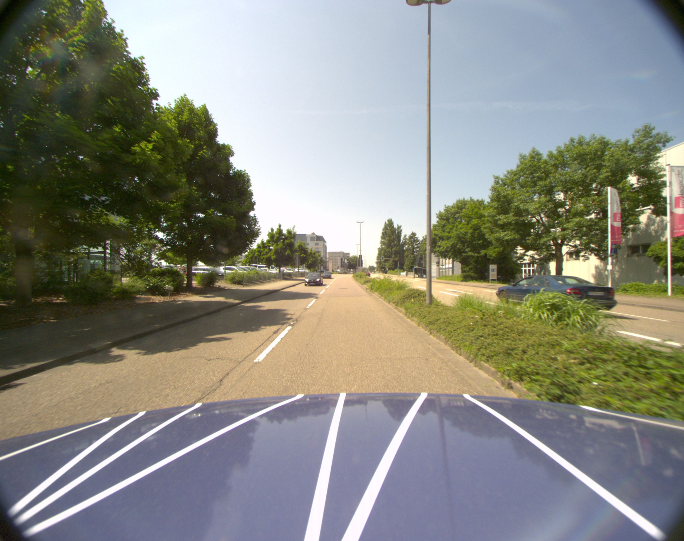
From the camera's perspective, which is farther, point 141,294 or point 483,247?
point 483,247

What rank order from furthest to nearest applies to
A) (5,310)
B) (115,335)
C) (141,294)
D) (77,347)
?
(141,294), (5,310), (115,335), (77,347)

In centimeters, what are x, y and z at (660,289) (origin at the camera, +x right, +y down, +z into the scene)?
(1884, 95, 1425)

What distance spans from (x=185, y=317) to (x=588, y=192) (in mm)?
34067

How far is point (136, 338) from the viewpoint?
19.6ft

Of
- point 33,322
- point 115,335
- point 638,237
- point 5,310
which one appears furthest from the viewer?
point 638,237

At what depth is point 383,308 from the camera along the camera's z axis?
1006 centimetres

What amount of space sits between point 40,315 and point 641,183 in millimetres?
38865

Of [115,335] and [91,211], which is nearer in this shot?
[115,335]

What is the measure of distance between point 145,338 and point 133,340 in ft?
0.86

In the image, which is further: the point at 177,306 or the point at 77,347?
the point at 177,306

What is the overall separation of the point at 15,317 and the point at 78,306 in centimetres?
176

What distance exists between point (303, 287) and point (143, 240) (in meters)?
15.4

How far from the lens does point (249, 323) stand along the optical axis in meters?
8.01

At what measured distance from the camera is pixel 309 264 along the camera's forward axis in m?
59.1

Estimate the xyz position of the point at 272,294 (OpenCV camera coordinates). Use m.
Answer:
(-4.98, 1.48, 16.90)

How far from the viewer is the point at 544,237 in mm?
20659

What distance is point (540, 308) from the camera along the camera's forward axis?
4331 millimetres

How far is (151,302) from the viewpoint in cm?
1119

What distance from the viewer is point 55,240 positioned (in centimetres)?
689

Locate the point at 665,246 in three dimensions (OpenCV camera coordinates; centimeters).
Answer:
(2060, -172, 1537)

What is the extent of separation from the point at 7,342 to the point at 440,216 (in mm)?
52222

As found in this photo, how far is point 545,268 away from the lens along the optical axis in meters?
36.4
